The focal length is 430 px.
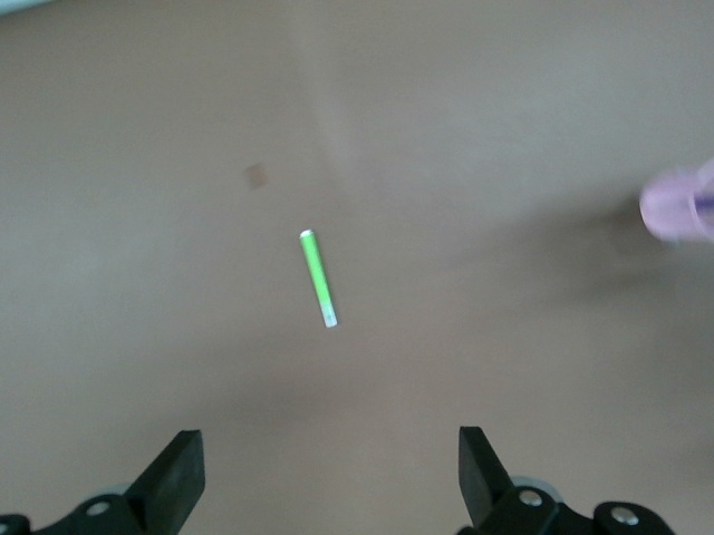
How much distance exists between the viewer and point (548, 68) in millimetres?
554

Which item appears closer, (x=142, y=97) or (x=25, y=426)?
(x=142, y=97)

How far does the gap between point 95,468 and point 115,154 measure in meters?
0.446

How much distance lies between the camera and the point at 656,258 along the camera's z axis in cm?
57.9

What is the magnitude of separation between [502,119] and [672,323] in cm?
36.4

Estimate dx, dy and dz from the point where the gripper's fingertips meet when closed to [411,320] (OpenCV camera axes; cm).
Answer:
(7.9, 0.3, 42.6)

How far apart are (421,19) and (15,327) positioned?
0.688 m

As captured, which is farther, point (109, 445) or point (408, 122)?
point (109, 445)

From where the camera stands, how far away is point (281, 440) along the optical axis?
60.9 cm

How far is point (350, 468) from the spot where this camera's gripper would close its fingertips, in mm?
499

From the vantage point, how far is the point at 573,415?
60.2cm

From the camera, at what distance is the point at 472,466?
13.0 centimetres

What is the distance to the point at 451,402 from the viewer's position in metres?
0.602

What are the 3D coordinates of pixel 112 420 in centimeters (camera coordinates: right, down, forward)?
(-35.2, 21.1, 60.8)

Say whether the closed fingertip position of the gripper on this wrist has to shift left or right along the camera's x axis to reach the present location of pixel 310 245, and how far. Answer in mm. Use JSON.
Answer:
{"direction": "left", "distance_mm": 56}

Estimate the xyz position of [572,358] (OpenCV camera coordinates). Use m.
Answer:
(0.293, 0.119, 0.594)

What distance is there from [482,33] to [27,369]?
0.767 meters

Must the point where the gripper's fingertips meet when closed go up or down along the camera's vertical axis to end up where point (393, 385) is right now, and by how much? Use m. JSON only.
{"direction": "down", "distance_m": 0.094}

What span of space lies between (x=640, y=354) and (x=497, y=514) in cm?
61.2

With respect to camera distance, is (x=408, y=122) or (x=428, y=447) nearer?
(x=408, y=122)

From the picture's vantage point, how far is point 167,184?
0.574 meters

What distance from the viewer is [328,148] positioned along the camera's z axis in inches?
22.33

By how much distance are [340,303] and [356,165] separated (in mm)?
186

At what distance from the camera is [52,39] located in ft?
1.818

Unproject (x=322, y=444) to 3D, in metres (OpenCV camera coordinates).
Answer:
(-0.053, 0.243, 0.609)
